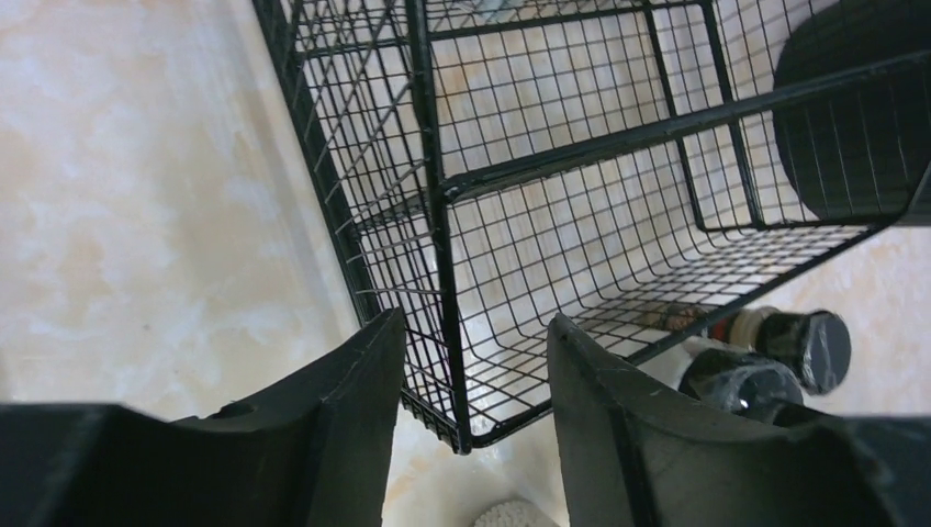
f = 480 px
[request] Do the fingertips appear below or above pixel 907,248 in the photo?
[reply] below
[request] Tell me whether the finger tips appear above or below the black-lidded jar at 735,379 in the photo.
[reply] above
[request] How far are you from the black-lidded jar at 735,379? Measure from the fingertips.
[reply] 11.9 cm
